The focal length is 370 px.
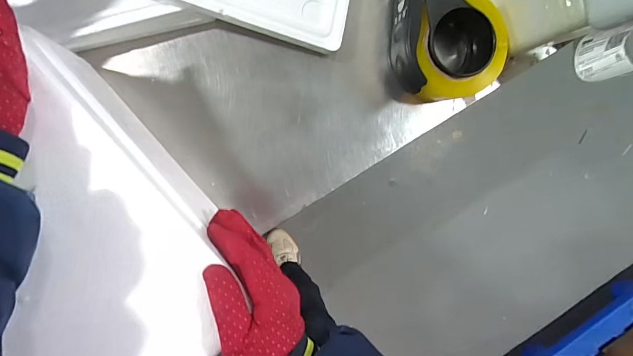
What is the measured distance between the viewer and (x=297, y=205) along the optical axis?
1.459 ft

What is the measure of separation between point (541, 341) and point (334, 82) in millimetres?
1206

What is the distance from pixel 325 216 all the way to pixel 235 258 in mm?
892

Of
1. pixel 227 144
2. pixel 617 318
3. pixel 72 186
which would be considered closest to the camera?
pixel 72 186

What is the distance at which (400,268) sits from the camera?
1.396m

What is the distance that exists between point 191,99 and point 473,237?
117.4cm

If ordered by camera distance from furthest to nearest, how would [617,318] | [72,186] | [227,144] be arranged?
1. [617,318]
2. [227,144]
3. [72,186]

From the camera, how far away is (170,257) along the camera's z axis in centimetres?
28.8

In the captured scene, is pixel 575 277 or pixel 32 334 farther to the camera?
pixel 575 277

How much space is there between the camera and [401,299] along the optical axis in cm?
140.1

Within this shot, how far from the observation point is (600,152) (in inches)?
47.52

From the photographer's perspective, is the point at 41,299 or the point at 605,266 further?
the point at 605,266

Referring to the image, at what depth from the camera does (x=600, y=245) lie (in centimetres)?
119.8

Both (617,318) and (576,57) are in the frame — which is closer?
(576,57)

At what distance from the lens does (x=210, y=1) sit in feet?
1.190

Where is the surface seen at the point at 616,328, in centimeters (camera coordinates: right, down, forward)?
(90.7, 45.3, 113.3)

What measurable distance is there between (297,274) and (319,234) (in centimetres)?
15.1

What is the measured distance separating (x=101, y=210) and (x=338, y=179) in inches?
10.01

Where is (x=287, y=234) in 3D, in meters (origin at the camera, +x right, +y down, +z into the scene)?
(-0.090, 0.174, 1.169)

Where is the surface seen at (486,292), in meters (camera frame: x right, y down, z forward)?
(0.589, 0.394, 1.295)

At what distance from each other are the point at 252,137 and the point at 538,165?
117.1 centimetres

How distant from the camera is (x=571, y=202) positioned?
124.4 centimetres

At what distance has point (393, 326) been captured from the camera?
1389mm
